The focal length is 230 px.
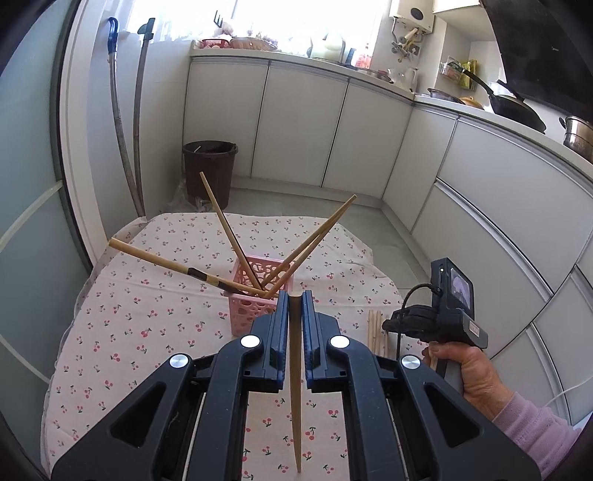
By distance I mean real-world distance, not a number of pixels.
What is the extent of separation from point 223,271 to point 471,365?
0.398 metres

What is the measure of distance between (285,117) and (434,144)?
744mm

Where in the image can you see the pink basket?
(247,303)

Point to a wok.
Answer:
[515,107]

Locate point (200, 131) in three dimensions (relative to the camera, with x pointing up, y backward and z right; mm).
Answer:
(570, -1009, -496)

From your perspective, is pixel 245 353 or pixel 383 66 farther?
pixel 383 66

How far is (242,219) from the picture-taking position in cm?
53.2

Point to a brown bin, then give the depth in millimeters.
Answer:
[209, 165], 858 millimeters

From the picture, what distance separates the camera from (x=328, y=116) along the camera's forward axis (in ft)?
3.390

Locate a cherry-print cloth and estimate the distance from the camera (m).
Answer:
(148, 314), 0.289 m

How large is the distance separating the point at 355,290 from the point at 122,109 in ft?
2.591

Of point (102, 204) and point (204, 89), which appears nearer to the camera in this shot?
point (102, 204)

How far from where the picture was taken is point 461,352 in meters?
0.175

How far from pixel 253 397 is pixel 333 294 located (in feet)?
0.762

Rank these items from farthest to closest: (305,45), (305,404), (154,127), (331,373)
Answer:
(305,45) → (154,127) → (305,404) → (331,373)

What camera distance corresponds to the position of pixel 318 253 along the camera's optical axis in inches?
19.22

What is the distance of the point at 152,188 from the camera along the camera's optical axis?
789 mm

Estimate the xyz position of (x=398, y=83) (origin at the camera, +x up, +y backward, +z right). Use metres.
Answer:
(1.061, -1.150, 0.683)

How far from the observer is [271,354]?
70mm

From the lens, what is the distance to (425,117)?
35.88 inches

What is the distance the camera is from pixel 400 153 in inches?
45.69
